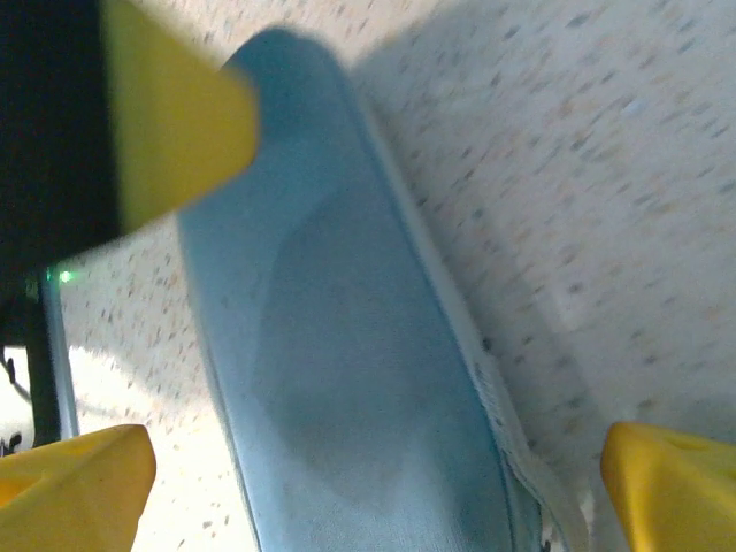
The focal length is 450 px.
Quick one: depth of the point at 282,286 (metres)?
about 0.12 m

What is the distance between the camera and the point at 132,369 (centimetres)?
about 20 cm

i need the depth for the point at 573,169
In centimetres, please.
about 12 cm

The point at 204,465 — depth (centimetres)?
about 17 cm

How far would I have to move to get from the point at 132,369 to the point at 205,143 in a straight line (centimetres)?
about 16 cm

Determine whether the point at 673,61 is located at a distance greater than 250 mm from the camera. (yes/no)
no

